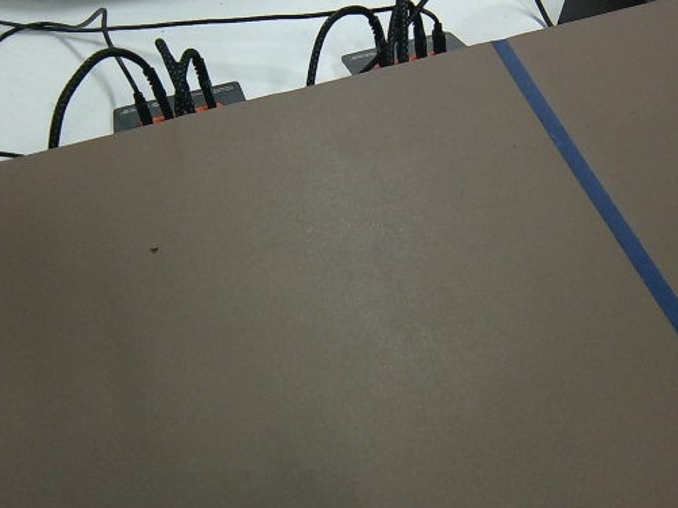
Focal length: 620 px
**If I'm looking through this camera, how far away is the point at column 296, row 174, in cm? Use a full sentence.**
In this image, the depth of the point at column 296, row 174 is roughly 31.8 centimetres.

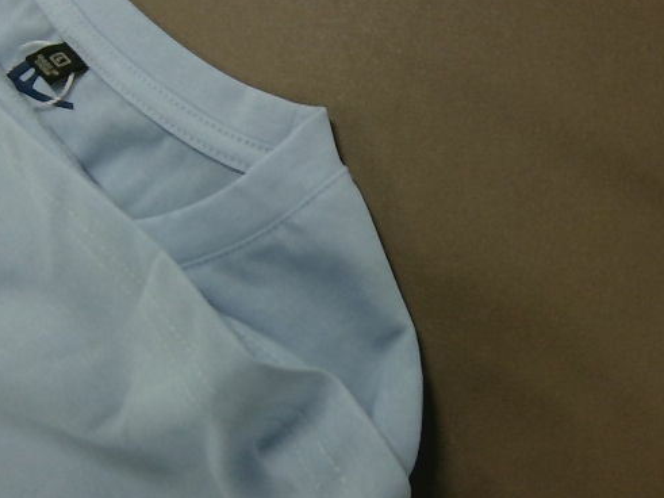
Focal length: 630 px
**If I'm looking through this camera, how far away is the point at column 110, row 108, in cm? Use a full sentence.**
In this image, the depth of the point at column 110, row 108 is roughly 20.1 centimetres.

